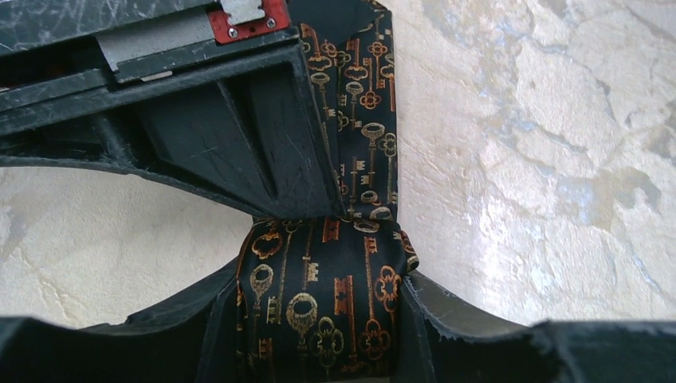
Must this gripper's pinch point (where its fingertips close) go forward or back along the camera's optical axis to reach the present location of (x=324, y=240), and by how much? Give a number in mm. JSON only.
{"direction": "back", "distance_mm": 33}

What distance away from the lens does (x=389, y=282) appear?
104 millimetres

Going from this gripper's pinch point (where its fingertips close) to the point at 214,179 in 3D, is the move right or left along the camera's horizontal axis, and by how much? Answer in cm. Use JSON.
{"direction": "left", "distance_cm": 3.4}

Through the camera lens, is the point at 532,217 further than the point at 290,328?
Yes

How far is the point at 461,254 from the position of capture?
0.504 ft

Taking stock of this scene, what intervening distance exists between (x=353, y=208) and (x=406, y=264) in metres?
0.048

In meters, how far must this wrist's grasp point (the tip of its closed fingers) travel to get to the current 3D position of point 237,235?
0.044

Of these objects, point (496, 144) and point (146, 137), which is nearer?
point (146, 137)

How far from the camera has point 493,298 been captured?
14.6 cm

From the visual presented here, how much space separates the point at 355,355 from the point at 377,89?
12.6cm

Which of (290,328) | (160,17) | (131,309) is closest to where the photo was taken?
(160,17)

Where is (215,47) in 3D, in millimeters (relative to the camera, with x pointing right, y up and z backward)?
(-30, 34, -81)

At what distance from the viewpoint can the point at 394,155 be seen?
6.43 inches

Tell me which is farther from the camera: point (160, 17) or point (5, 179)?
point (5, 179)

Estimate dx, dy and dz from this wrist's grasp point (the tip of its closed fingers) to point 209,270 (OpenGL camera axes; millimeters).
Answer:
(-53, -11, -8)

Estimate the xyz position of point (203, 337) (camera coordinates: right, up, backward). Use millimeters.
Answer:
(-28, -29, -69)

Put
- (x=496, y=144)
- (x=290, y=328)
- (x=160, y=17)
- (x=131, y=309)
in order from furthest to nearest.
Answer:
(x=496, y=144) → (x=131, y=309) → (x=290, y=328) → (x=160, y=17)

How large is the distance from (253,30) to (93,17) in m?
0.034

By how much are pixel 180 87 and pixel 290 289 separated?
6.4 centimetres

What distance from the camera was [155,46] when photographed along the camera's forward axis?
0.263ft

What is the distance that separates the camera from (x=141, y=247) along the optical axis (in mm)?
162

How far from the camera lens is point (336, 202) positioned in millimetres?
118

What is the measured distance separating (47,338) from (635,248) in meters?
0.198

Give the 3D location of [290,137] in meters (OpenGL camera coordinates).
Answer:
(-0.016, 0.017, -0.105)

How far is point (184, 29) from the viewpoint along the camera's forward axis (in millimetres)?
79

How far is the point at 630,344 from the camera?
0.032 meters
